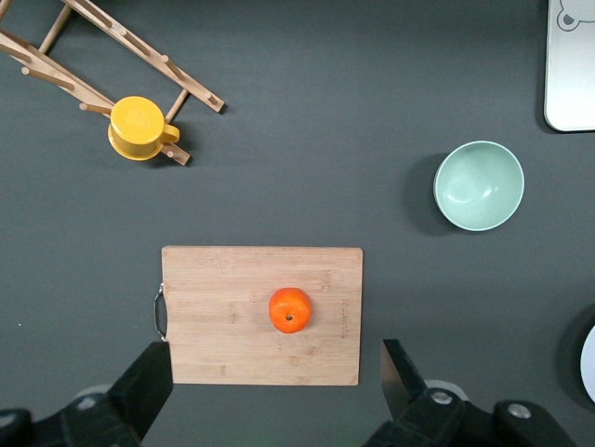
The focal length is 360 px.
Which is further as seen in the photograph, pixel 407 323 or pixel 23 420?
pixel 407 323

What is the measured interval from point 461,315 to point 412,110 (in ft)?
1.165

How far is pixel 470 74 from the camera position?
573 millimetres

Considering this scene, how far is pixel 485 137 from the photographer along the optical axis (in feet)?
1.915

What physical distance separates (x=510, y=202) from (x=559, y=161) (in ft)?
0.417

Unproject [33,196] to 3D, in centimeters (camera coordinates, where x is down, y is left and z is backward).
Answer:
(-5.2, 44.4, -59.3)

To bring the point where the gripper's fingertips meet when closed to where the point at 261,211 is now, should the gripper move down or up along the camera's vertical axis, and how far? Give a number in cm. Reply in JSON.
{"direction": "up", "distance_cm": 8.8}

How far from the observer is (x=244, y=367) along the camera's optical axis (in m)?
0.618

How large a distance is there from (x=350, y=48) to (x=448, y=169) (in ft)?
0.809

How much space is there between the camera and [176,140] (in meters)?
0.537

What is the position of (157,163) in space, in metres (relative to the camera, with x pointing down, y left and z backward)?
(-0.105, 0.234, -0.588)

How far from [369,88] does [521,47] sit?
0.817 ft

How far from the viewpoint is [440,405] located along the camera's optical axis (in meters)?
0.101

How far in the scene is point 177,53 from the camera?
56.8 cm

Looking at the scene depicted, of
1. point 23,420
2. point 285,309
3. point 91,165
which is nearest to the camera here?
point 23,420

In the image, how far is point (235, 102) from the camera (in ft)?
1.895

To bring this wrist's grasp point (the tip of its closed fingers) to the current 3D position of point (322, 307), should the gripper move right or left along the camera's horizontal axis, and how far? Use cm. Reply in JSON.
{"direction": "right", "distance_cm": 4.7}

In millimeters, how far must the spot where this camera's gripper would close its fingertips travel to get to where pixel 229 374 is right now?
506

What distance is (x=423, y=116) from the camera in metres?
0.580

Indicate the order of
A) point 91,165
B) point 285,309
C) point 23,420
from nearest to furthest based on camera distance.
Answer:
point 23,420 → point 285,309 → point 91,165

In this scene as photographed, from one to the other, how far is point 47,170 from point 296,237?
42.4 cm

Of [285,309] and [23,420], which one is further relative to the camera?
[285,309]

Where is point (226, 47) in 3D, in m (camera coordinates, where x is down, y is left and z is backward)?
(-0.285, 0.117, -0.568)

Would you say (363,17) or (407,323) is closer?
(363,17)

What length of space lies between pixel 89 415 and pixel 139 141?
44.5 centimetres

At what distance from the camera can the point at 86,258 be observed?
0.606m

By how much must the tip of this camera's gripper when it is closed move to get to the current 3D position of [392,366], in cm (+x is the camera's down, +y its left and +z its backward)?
(-1.2, -4.4, 3.4)
